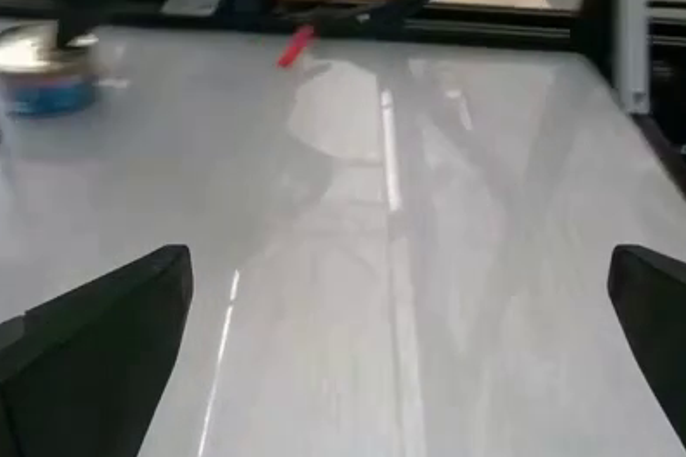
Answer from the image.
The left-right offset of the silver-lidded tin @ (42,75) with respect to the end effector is 250 millimeters to the left.
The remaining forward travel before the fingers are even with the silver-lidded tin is 330 millimeters.
